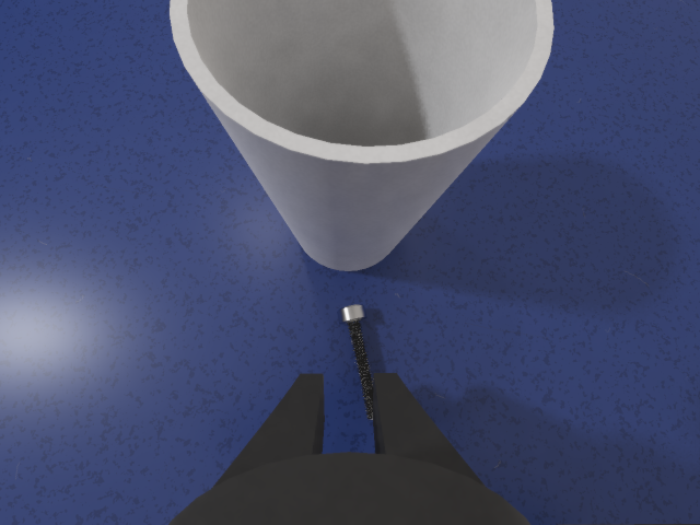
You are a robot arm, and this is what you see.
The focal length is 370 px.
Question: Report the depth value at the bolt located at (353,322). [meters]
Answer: I'd say 0.144 m.

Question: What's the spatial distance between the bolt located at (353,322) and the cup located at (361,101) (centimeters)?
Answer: Just about 8.2 cm.

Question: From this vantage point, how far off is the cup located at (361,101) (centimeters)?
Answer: The camera is 12.9 cm from the cup located at (361,101).

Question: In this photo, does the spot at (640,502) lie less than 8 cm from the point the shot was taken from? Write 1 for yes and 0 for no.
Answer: 0

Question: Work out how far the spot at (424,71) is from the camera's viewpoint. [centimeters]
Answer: About 10.8 cm from the camera.

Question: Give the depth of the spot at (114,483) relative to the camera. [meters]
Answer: I'd estimate 0.132 m.

